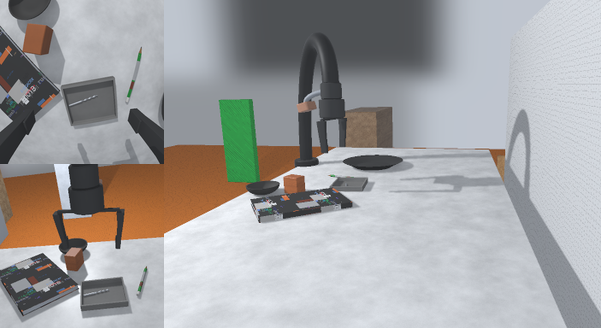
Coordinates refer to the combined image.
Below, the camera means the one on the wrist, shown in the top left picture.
Where along the depth axis is the pencil at pixel (134, 75), counting from the camera? Answer: About 21.8 centimetres from the camera.
Has the book at pixel (10, 74) got more than 40 centimetres of space between it and the camera? Answer yes or no. Answer: no
I wonder if the tray at pixel (92, 106) is further away from the camera than the block at pixel (37, 39). Answer yes or no. Answer: yes
Depth reading at the point at (65, 137)? Answer: Depth: 26.8 centimetres.
Could you figure out which of the point at (55, 88) and the point at (160, 123) is farther away? Answer: I think the point at (160, 123).
Camera distance of the point at (47, 95)? Answer: Roughly 22.0 centimetres from the viewpoint.
